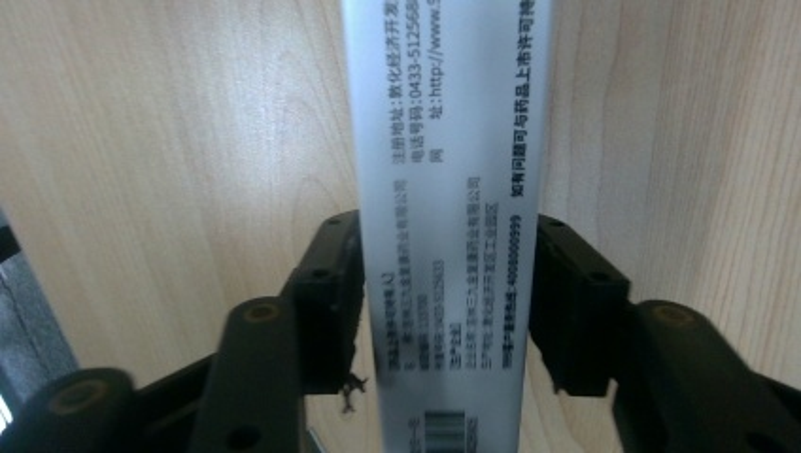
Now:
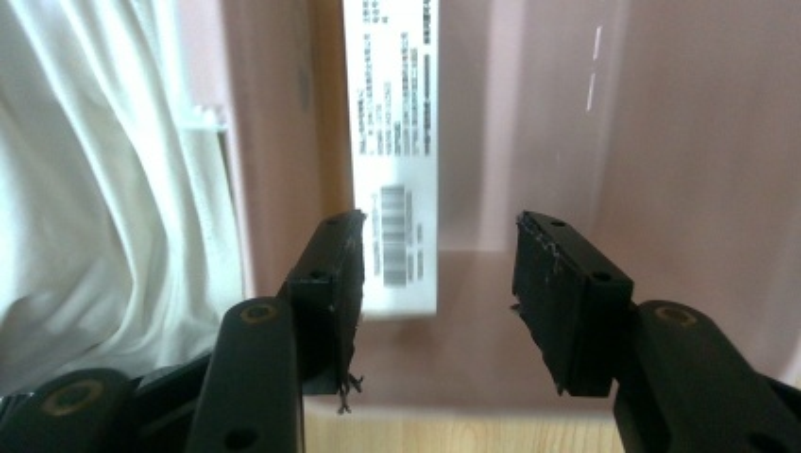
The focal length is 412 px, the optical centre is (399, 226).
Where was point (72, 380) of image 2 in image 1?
on the gripper
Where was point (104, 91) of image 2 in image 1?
out of view
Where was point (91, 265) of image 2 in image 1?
out of view
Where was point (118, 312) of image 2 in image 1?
out of view
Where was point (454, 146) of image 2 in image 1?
out of view
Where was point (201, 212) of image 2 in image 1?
out of view
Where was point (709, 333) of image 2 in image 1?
on the gripper
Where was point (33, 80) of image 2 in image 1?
out of view
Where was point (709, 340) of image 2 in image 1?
on the gripper
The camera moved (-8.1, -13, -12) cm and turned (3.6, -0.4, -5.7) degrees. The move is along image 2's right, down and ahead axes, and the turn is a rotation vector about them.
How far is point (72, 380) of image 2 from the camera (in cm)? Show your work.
Match in image 1: it moves with the camera, so can't triangulate
Depth ≈ 5.5 cm
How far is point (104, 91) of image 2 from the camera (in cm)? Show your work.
Match in image 1: out of view, so can't triangulate
Depth ≈ 22.3 cm
